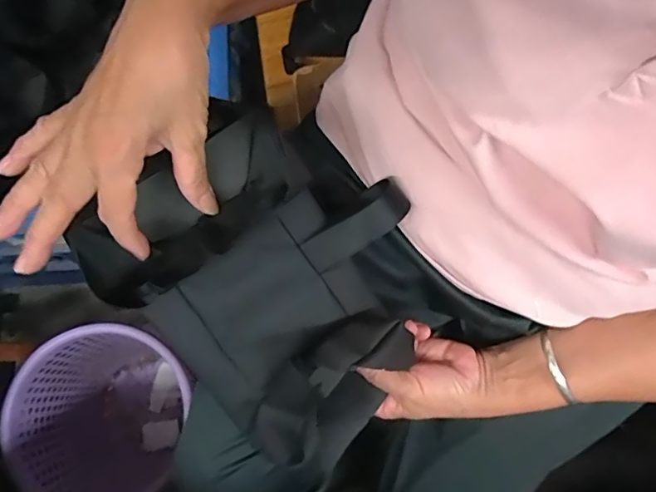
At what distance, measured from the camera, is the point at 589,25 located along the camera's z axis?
0.208 meters

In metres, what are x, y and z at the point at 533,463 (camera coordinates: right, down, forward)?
(0.181, 0.191, 0.454)

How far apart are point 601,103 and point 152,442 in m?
0.969

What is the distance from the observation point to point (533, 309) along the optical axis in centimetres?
38.9

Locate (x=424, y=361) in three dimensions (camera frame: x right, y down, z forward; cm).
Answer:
(8.0, 9.6, 42.8)

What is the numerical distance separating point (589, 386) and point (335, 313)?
0.202m

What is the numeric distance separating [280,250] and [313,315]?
0.053 metres

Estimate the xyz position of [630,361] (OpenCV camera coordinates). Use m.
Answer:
(0.223, 0.085, 0.380)

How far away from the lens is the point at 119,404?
3.291 feet

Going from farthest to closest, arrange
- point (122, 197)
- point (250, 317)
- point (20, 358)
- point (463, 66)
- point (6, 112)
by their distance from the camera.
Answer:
point (6, 112) → point (20, 358) → point (250, 317) → point (122, 197) → point (463, 66)

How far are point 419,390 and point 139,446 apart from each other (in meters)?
0.768

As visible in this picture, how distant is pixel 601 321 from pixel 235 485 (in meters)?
0.319

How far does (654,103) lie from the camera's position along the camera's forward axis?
23.1 centimetres

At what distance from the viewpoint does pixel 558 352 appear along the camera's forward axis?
401mm

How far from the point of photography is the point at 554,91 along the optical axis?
24.7 cm

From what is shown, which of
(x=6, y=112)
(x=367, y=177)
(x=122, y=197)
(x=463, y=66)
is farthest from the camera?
(x=6, y=112)

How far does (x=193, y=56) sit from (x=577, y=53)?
0.640ft

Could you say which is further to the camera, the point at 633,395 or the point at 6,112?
the point at 6,112

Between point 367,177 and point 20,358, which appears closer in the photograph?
point 367,177

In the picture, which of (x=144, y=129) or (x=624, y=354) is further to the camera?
(x=624, y=354)

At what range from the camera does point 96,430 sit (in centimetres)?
96.5

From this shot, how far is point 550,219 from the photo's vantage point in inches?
12.56

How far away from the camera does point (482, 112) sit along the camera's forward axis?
28.7 cm
